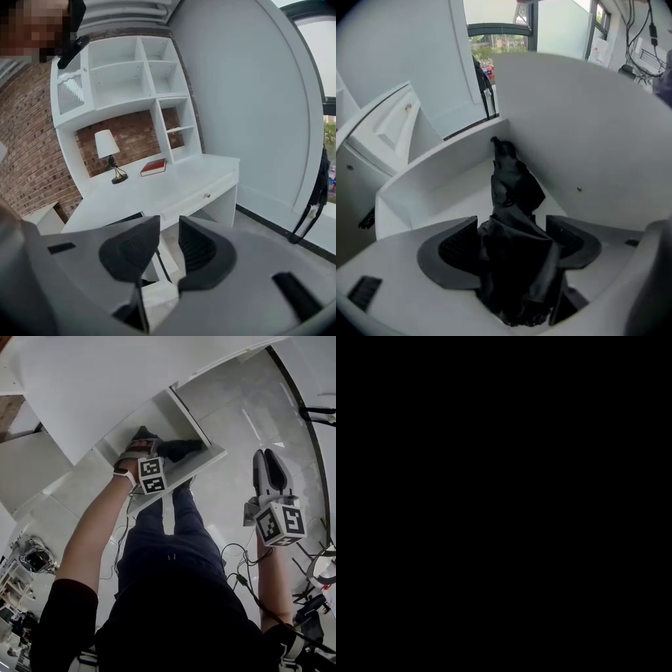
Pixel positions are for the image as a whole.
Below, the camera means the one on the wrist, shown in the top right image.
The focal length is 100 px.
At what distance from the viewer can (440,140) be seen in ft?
2.54

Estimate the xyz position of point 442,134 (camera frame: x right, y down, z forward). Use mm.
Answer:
(-670, -362, 971)

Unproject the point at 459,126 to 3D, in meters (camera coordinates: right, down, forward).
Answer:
(-0.500, -0.455, 1.028)

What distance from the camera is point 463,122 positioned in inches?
40.22

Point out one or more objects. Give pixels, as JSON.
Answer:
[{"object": "folded umbrella", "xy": [513, 187]}, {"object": "drawer", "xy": [436, 178]}]

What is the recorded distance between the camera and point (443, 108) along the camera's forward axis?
792 millimetres

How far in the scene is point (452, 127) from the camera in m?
0.98

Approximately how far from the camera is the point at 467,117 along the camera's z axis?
1.00 meters

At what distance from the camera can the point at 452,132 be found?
1.03 m

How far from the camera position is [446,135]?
100.7cm

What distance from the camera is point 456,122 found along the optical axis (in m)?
0.97
